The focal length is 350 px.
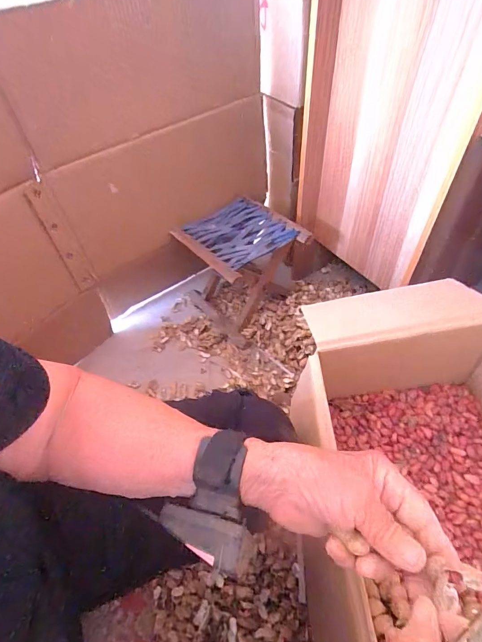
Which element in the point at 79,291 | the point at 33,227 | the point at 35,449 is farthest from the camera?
the point at 79,291

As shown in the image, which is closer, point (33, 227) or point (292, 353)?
point (33, 227)

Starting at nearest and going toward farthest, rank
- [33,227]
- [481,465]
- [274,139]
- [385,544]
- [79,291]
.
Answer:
[385,544] → [481,465] → [33,227] → [79,291] → [274,139]

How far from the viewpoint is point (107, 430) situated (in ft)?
0.86

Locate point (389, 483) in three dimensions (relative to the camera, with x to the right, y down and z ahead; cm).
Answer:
(10.0, 11.2, 23.5)

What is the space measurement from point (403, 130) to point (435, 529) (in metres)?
0.66

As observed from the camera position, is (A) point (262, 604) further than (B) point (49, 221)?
No

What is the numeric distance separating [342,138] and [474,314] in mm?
591

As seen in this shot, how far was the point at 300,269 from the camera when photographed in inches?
41.43

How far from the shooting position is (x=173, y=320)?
1009 millimetres

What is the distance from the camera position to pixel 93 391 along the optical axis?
28.5 centimetres

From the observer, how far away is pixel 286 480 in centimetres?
23.3

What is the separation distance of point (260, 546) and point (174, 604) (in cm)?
16.6

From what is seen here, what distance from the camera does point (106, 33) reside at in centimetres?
60.7

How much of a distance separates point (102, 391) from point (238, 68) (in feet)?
3.20

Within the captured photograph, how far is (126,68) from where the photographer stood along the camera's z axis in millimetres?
694

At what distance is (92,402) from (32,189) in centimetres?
54.9

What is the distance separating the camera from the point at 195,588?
1.843 feet

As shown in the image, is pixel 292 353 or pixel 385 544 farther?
pixel 292 353

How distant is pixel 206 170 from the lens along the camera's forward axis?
95.0cm

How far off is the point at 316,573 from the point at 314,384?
356 millimetres

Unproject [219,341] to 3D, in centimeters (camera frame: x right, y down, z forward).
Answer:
(-5.9, 5.9, 92.2)

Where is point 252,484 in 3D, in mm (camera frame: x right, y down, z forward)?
(7, 115, 239)
